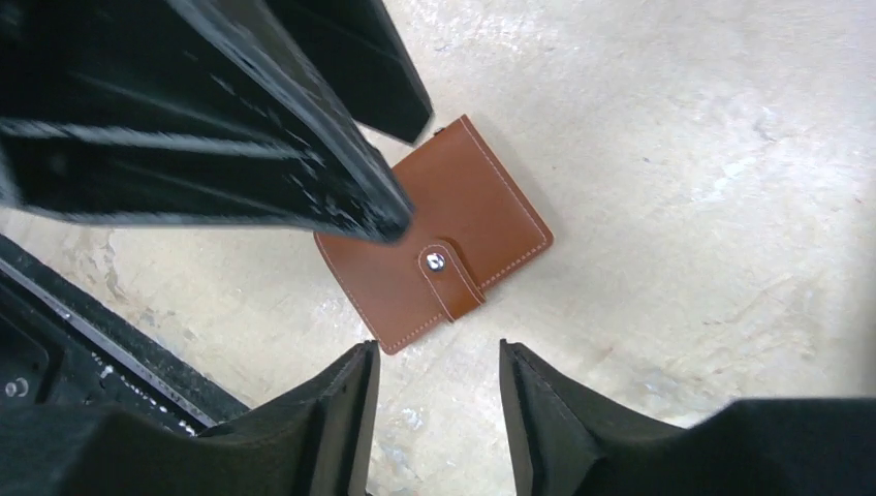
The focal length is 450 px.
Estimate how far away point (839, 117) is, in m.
0.186
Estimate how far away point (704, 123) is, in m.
0.200
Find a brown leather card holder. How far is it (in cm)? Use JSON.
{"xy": [414, 281], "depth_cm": 22.7}
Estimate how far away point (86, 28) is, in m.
0.076
